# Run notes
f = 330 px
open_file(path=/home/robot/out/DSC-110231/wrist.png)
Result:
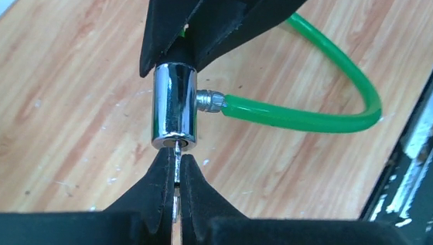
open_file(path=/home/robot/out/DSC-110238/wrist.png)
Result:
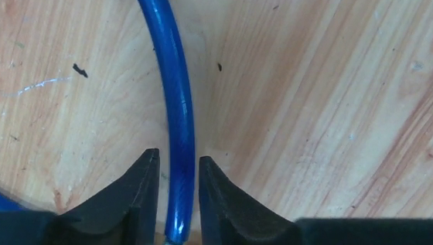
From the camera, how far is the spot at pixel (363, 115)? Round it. ~15 cm
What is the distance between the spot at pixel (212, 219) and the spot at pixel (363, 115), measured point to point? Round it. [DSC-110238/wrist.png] ~8 cm
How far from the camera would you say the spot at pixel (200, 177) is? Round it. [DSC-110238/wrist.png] ~15 cm
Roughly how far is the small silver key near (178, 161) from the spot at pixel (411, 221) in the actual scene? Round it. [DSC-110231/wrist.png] ~24 cm
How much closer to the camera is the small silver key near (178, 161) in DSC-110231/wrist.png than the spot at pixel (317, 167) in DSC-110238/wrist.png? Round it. 3 cm
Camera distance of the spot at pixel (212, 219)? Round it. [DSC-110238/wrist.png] ~11 cm
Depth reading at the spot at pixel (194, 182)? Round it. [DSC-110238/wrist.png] ~17 cm
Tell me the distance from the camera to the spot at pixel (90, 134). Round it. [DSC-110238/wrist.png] ~17 cm
